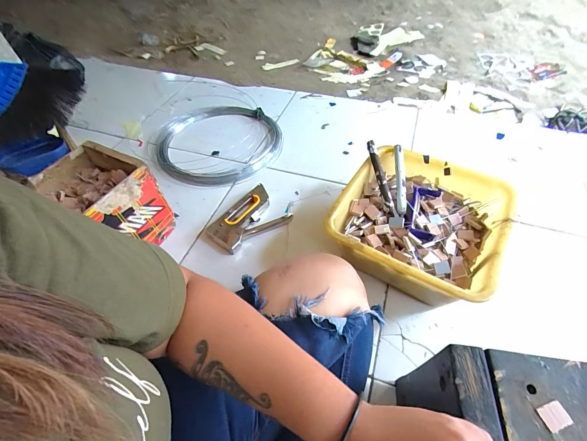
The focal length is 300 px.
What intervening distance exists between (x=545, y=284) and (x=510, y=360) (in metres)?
0.362

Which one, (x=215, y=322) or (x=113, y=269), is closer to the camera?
(x=113, y=269)

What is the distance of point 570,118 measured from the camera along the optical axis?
0.953 meters

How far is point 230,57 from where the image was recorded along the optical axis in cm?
145.3

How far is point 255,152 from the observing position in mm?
805

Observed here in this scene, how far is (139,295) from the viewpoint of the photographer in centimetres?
22.7

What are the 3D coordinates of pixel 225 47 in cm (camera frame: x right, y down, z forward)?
(-37.1, -94.2, 164.3)

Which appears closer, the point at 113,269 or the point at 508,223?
the point at 113,269

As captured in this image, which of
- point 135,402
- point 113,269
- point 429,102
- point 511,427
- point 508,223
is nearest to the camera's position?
point 135,402

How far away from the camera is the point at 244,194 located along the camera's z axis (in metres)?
0.711

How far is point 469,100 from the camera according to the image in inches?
45.16

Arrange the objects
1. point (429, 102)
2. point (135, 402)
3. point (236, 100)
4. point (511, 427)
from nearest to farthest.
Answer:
point (135, 402), point (511, 427), point (236, 100), point (429, 102)

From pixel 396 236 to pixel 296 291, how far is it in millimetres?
227

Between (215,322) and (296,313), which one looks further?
(296,313)

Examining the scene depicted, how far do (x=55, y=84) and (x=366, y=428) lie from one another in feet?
3.431

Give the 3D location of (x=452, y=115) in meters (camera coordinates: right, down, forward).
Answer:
(0.545, -0.362, 1.036)

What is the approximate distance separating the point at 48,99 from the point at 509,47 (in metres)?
1.859

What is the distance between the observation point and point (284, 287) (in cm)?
39.5

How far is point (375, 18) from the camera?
6.066ft

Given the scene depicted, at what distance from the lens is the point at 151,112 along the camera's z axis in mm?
970

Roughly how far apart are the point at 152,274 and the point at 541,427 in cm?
35.7

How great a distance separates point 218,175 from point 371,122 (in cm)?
47.0

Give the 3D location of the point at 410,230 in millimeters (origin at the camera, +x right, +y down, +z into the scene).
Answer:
(203, 18, 524)
